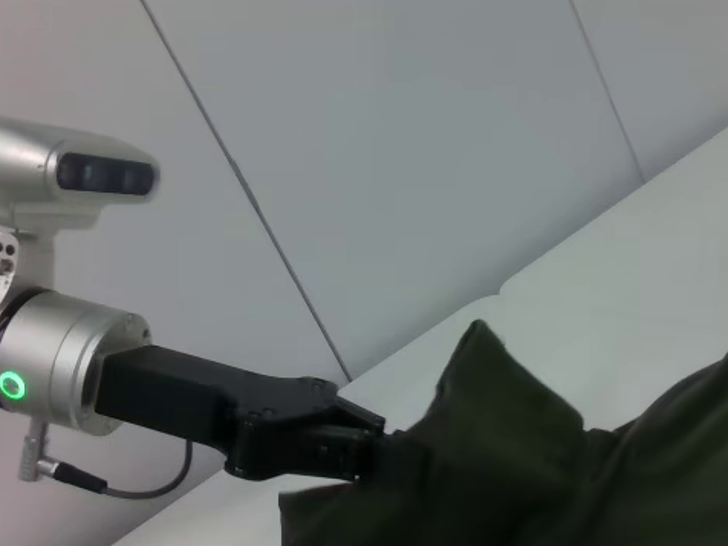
In three-dimensional space, how far apart are the spot at 334,533 and the table at pixel 699,231, in cm? Just the number. -> 46.3
What distance is the table at pixel 699,231 from the camera at, in cm? Just the number. -> 77.5
Can you tell how far the spot at 95,279 is from the camera, in cm? Just the number. -> 77.1
Would you say the spot at 179,61 or the spot at 78,349 is farther from the camera? -> spot at 179,61
Could you estimate how far the spot at 57,403 is from the camera, in cm? Just the number. -> 44.1
Can you see whether the spot at 334,533 or the spot at 61,120 is farther from the camera? -> spot at 61,120
At what distance from the camera does the spot at 285,247 appear, in cm? Just the number. -> 83.5
Quick check: how far is the spot at 95,279 from the spot at 285,247, in cm? Just the number. -> 16.4
